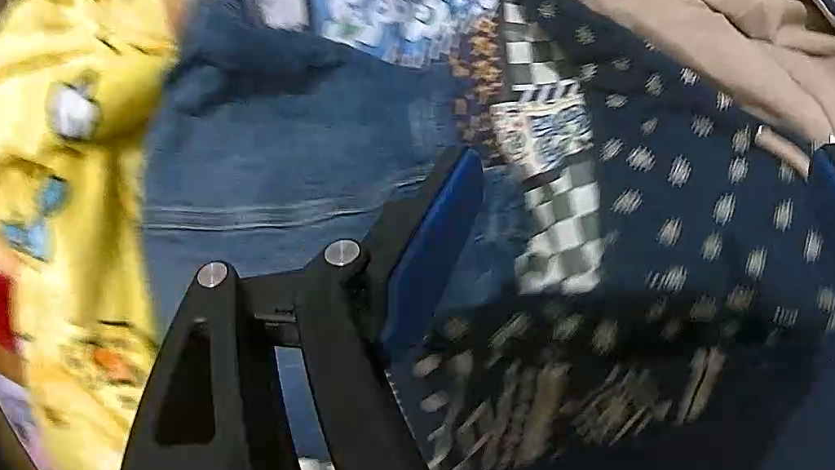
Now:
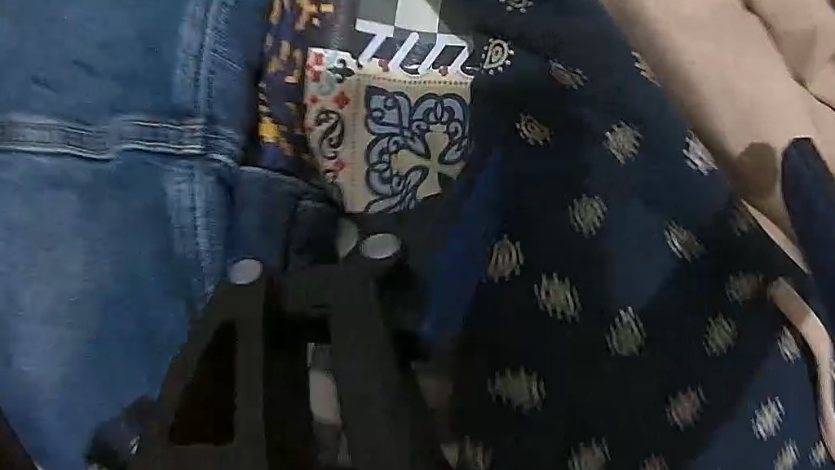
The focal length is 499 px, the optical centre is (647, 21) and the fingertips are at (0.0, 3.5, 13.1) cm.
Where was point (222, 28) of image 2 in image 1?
[432, 119]
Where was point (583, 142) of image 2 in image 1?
[642, 95]
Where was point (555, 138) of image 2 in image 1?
[629, 99]
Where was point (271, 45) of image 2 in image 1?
[461, 124]
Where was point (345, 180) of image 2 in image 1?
[526, 161]
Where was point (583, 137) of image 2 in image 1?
[634, 90]
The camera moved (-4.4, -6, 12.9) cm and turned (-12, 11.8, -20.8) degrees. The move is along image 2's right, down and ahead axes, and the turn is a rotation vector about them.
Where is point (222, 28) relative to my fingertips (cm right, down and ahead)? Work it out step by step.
Match in image 1: (432, 119)
Lens distortion: noticeable, but triangulation still works here
Corrected for the turn = (432, 119) rotated by (12, -11.8, 20.8) degrees = (294, -92)
Shift in y = -92 - 28 = -120 px
Pixels from centre = -92 - 21 = -113 px
Depth = (focal length · move down - pixels from centre · move ahead) / shift = (499 · (-6) - (-113) · 12.9) / (-120) = (-2994 - (-1457.7)) / (-120) = -1536.3 / (-120) = 12.8 cm
Right of the camera ≈ -15.0 cm
Down from the camera ≈ 0.2 cm
From the fingertips = (right, down, depth) - fingertips = (-15.0, 0.2, 12.8) - (0.0, 3.5, 13.1) = (-15.0, -3.3, -0.3) cm
If I closed now, would that point be between the fingertips? no
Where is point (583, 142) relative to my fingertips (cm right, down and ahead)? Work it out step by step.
Match in image 1: (642, 95)
Lens distortion: small
Corrected for the turn = (642, 95) rotated by (12, -11.8, 20.8) degrees = (532, -33)
Shift in y = -33 - 142 = -175 px
Pixels from centre = -33 - 21 = -54 px
Depth = (focal length · move down - pixels from centre · move ahead) / shift = (499 · (-6) - (-54) · 12.9) / (-175) = (-2994 - (-696.6)) / (-175) = -2297.4 / (-175) = 13.1 cm
Right of the camera = (x - centre x) · depth / focal length = (583 - 647) · 13.1 / 499 = -1.7 cm
Down from the camera = (y - centre y) · depth / focal length = (142 - 21) · 13.1 / 499 = 3.2 cm
From the fingertips = (right, down, depth) - fingertips = (-1.7, 3.2, 13.1) - (0.0, 3.5, 13.1) = (-1.7, -0.3, 0.0) cm
If I closed now, would that point be between the fingertips? yes
